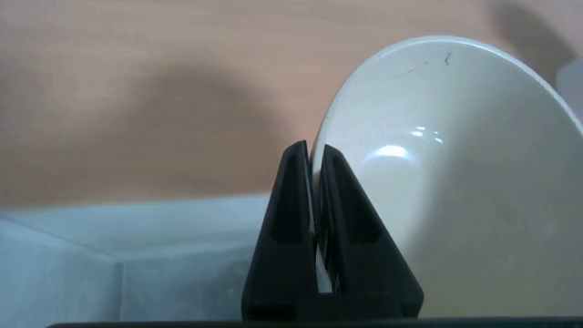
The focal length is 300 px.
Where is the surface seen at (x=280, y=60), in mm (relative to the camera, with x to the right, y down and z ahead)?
(-12, -131, 362)

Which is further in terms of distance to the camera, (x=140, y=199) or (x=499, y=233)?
(x=140, y=199)

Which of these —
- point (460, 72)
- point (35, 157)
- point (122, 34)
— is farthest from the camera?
point (122, 34)

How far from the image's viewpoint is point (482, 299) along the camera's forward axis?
6.10 inches

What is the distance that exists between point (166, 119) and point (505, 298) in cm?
29.1

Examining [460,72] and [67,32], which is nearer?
[460,72]

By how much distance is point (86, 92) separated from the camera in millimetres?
274

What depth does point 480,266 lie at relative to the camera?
0.542 ft

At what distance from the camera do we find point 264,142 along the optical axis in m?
0.306

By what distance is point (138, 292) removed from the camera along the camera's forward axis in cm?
89.4

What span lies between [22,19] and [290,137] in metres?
0.285

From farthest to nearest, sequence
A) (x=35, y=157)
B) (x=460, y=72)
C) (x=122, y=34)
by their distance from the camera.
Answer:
(x=122, y=34)
(x=35, y=157)
(x=460, y=72)

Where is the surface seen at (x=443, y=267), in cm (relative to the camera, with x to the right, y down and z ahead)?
(8.8, 5.8, 16.9)

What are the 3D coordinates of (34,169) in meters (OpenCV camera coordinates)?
(-0.206, 0.001, 0.236)

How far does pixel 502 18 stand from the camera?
590mm

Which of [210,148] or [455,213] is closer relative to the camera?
[455,213]

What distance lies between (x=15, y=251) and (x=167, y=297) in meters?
0.629

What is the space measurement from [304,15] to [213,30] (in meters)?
0.137

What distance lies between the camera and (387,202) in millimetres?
175

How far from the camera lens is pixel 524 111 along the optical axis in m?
0.159

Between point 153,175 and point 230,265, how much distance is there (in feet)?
2.632

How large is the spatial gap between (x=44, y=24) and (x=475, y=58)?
14.86 inches

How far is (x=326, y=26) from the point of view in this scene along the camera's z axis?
1.361ft
